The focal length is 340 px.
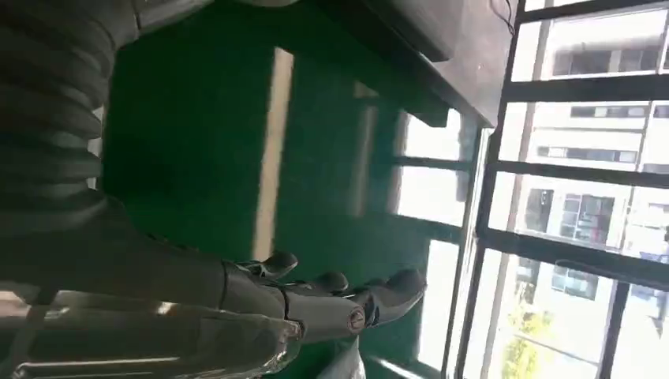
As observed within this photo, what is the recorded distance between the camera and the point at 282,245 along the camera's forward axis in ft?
1.17

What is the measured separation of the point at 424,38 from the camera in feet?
1.21

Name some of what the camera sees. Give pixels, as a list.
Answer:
- green conveyor (197,135)
